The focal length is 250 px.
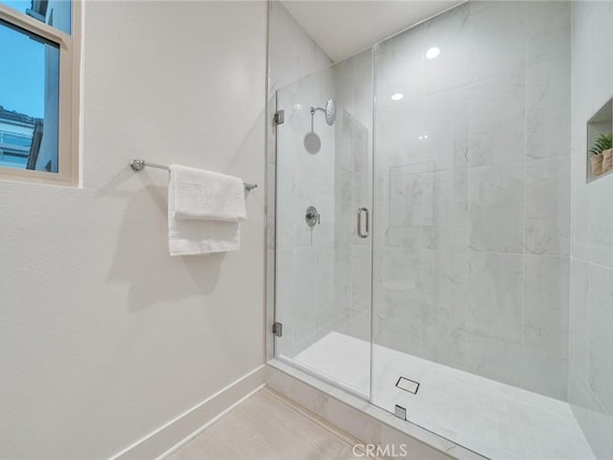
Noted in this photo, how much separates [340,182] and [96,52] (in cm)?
153

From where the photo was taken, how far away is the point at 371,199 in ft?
6.14

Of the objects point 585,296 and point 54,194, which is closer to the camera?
point 54,194

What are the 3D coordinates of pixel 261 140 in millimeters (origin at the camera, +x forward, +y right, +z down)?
(1685, -303, -600)

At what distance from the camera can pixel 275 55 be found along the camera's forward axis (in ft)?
5.88

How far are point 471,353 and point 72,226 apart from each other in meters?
2.34

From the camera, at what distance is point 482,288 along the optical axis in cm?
172

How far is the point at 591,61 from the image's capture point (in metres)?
1.19

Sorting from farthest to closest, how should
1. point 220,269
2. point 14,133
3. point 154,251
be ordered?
point 220,269, point 154,251, point 14,133

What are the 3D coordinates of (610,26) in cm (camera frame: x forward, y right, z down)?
(103, 126, -85)

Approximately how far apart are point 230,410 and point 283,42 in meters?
2.49

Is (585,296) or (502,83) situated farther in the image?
(502,83)

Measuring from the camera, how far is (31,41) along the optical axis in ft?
2.87

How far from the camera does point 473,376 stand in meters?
1.72

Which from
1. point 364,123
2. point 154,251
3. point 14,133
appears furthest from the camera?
point 364,123

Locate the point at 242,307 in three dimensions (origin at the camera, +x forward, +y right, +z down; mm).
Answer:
(1564, -395, 482)

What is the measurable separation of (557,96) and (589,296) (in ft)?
3.81

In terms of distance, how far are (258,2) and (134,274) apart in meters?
1.83

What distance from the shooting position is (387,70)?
2.06 metres

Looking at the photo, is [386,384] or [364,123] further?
[364,123]

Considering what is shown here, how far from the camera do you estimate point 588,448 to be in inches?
45.2

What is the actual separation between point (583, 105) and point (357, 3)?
5.04ft

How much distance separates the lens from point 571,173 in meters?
1.44
